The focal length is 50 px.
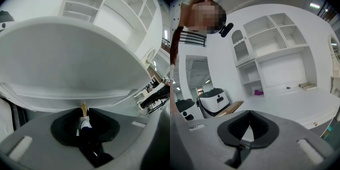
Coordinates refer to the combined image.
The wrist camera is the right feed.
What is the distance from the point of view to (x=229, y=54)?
0.895m

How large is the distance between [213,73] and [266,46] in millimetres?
1541

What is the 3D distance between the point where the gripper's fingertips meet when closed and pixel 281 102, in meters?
0.440

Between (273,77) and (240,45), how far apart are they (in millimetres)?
661

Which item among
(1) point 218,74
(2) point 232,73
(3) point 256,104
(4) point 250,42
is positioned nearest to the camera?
(3) point 256,104

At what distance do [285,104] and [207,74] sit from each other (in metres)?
4.895

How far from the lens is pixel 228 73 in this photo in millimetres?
1000

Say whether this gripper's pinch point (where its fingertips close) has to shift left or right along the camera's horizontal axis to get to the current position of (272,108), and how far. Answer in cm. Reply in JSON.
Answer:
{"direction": "right", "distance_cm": 16.8}

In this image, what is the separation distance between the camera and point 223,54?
3.111 ft

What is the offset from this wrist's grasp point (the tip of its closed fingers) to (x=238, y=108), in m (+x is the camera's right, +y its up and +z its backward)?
(-0.165, -0.215, -0.408)

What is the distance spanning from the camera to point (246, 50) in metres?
0.544

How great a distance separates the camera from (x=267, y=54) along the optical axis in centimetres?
51.0

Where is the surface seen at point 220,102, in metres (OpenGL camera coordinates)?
(-0.651, -0.343, -0.799)

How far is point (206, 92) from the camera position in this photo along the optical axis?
665 mm

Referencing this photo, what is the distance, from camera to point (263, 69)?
2.549 feet

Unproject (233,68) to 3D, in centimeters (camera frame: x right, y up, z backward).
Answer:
(-44.9, 34.0, -94.0)

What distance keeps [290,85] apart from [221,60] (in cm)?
150.6

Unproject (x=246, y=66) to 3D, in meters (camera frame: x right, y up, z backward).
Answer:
(-0.126, 0.277, -0.730)

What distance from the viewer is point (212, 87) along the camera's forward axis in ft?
13.343

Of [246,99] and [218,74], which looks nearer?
[246,99]

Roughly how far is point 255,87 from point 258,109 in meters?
0.491

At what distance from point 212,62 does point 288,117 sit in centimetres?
194.9

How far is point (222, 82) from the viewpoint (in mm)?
1120

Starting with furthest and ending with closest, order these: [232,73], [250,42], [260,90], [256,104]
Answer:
1. [232,73]
2. [260,90]
3. [250,42]
4. [256,104]

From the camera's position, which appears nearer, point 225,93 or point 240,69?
point 240,69

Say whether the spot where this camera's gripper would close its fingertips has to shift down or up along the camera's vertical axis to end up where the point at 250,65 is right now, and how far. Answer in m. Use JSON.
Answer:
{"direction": "up", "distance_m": 0.340}
